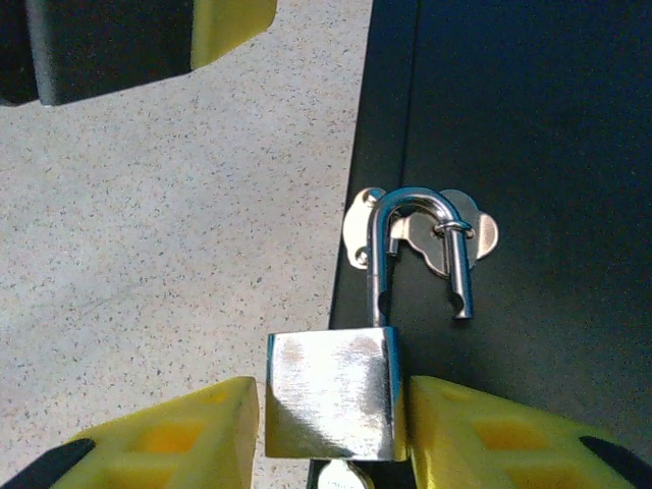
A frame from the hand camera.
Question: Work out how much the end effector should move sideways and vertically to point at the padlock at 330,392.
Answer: 0.1 centimetres left and 0.6 centimetres up, roughly.

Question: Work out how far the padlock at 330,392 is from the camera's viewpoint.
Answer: About 8.7 centimetres from the camera.

